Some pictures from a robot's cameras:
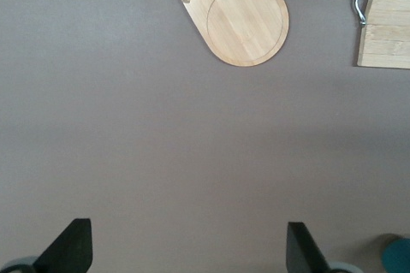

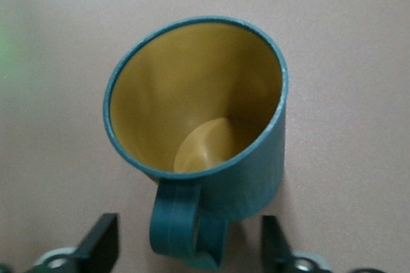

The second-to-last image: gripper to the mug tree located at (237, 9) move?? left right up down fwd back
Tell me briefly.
The move is 2.0 in to the right, 7.7 in up and 14.7 in forward.
